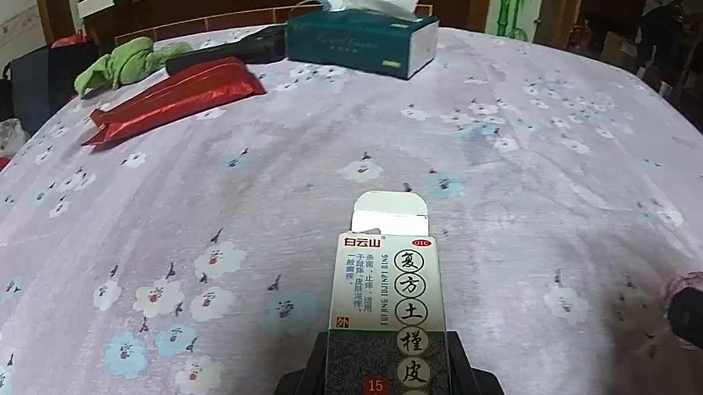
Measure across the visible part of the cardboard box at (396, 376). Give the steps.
True size ≈ 3.4 cm
Edges: (325, 375), (448, 378)
Size in the image = √((448 − 325)² + (378 − 375)²) = 123 px
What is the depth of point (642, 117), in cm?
34.4
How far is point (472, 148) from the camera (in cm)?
24.4
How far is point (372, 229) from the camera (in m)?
0.148
